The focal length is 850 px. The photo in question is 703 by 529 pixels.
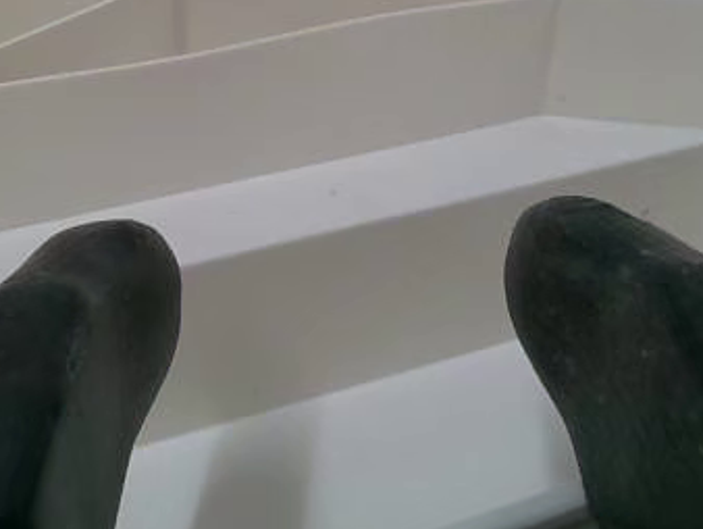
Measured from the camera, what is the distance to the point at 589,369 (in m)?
0.086

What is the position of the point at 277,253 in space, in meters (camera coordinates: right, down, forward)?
(-0.011, -0.002, 0.127)

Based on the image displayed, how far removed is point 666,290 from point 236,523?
0.075m

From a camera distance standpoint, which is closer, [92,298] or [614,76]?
[92,298]

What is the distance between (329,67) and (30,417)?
13.3cm

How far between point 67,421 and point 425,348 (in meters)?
0.091

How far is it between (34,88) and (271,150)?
2.04 inches

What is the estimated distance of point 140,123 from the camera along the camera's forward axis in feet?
0.560

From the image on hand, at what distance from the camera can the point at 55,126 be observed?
0.165 meters

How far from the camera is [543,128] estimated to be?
0.202 m

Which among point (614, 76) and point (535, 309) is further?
point (614, 76)

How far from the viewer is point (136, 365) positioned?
0.296ft

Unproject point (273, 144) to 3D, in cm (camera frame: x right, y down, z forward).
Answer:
(-1.7, -2.6, 18.3)

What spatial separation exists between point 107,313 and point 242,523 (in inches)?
2.28

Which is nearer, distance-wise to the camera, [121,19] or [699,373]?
[699,373]

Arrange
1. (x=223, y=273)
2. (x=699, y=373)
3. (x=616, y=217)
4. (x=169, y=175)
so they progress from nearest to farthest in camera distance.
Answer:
(x=699, y=373) → (x=616, y=217) → (x=223, y=273) → (x=169, y=175)

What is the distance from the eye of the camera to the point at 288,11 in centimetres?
20.3

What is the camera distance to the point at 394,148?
0.636ft

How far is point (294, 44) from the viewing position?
6.89 inches

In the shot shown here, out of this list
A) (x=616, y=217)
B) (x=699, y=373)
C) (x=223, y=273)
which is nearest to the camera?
(x=699, y=373)

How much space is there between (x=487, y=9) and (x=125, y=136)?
0.085 meters

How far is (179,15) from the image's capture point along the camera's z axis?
20.3 cm

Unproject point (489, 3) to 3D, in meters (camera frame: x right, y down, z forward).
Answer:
(0.031, -0.058, 0.188)
